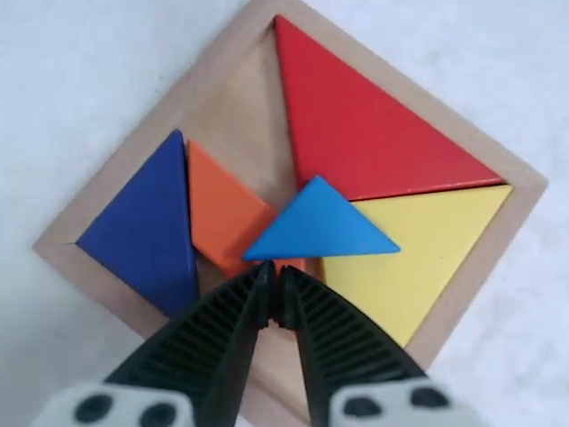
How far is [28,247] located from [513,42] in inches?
7.47

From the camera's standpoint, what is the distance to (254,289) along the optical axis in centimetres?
11.2

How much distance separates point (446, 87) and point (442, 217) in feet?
0.169

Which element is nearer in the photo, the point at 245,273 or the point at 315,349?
the point at 315,349

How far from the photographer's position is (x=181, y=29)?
5.80 inches

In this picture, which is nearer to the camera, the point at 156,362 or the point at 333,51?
the point at 156,362

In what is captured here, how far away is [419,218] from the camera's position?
136 millimetres

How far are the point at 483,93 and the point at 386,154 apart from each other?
0.050 metres

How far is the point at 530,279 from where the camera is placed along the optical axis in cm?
14.3

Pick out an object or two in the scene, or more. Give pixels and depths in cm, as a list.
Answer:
- red triangle [356,122]: 13.9 cm
- light blue triangle [320,231]: 12.8 cm
- square wooden tray [244,105]: 14.3 cm
- dark blue triangle [144,228]: 12.9 cm
- yellow triangle [420,249]: 13.4 cm

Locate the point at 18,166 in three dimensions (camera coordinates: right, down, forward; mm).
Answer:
(-87, -16, 135)

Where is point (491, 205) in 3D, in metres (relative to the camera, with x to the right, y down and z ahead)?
(0.071, -0.003, 0.138)

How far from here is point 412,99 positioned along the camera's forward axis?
14.2 centimetres

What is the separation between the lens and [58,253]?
0.129 m

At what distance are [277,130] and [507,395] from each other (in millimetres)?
119

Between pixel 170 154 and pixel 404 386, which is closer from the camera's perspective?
pixel 404 386

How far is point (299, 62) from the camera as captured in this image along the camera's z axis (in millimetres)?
142

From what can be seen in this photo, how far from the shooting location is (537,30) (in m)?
0.159
